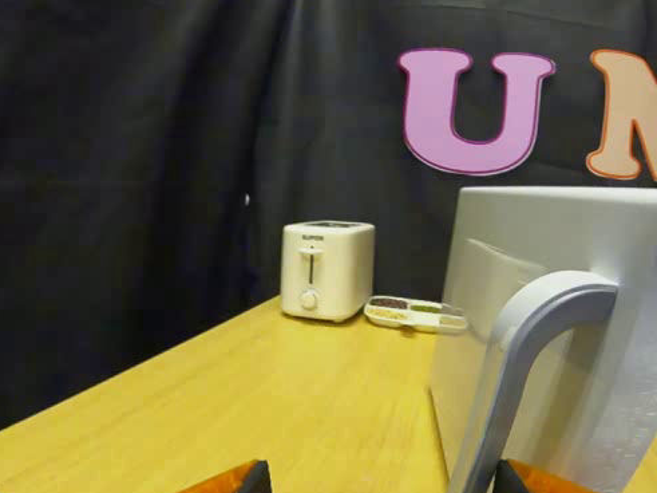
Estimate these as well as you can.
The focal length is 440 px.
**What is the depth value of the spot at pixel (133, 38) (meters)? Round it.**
0.54

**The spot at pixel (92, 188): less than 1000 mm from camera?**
Yes.

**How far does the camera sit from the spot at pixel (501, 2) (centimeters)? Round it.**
71

